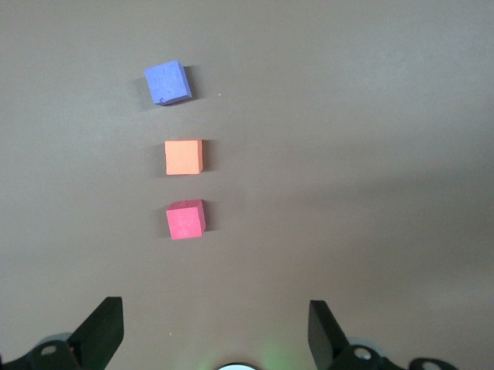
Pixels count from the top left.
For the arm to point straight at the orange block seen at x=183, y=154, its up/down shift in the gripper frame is 4.2 in up.
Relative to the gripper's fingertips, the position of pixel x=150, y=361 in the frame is lower.
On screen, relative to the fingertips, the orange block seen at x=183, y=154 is higher.
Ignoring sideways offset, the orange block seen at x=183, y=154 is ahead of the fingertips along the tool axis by 16.0 in.
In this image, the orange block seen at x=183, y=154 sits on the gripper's left.
